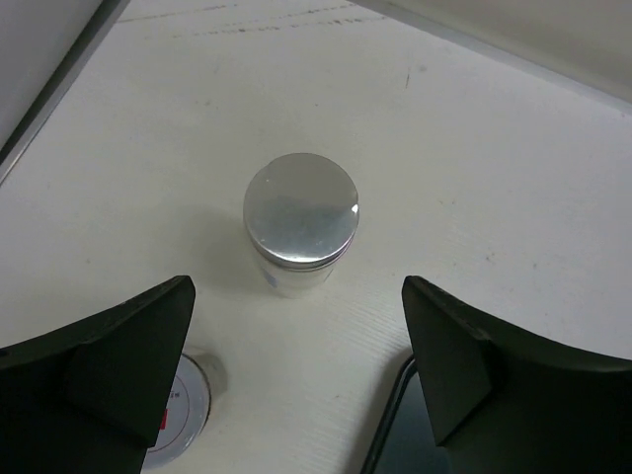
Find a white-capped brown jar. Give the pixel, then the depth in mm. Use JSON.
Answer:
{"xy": [179, 405], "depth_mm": 214}

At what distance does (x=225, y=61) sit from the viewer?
1.246 ft

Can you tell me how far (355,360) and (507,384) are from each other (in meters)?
0.256

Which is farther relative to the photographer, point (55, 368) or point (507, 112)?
point (507, 112)

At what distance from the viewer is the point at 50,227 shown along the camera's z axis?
328mm

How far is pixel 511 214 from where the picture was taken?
358mm

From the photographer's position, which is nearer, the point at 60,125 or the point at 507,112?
the point at 60,125

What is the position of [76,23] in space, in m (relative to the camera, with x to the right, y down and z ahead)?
(-0.243, -0.229, 0.398)

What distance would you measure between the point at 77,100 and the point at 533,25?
0.457m

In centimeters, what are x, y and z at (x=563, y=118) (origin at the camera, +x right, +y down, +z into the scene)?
(26.0, -12.6, 38.9)

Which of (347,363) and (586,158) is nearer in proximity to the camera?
(347,363)

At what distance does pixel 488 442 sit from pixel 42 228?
1.207ft

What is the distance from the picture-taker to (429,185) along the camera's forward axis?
14.19 inches

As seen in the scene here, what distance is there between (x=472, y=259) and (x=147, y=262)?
28.5 centimetres

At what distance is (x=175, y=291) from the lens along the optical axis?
13.1cm

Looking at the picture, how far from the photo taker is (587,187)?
0.371m

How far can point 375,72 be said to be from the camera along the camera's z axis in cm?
38.8

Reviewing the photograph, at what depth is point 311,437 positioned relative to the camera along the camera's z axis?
0.301 meters
